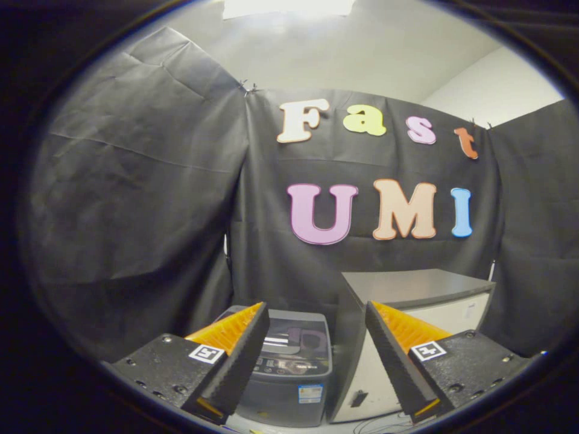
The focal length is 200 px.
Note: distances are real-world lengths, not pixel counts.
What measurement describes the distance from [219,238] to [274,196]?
292 millimetres

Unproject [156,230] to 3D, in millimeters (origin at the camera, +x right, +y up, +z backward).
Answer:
(-380, -37, -466)

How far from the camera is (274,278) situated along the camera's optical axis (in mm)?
695

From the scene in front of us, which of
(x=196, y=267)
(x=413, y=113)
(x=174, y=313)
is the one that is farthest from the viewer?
(x=413, y=113)

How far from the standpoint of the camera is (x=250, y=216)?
2.413 ft

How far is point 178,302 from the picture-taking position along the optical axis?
515 mm

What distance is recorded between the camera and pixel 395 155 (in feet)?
2.50

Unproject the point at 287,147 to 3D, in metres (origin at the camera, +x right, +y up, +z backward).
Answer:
(-0.015, 0.338, -0.795)

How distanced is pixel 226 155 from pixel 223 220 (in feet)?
1.02

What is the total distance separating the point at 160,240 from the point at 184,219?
133 mm

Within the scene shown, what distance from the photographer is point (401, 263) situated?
661 mm

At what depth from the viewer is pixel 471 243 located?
2.139 ft

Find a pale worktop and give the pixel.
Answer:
[317,425]

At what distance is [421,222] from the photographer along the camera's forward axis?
0.69 meters

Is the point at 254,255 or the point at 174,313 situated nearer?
the point at 174,313

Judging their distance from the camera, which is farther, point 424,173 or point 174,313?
point 424,173

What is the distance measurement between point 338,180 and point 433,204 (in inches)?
17.95

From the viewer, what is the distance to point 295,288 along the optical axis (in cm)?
67.9
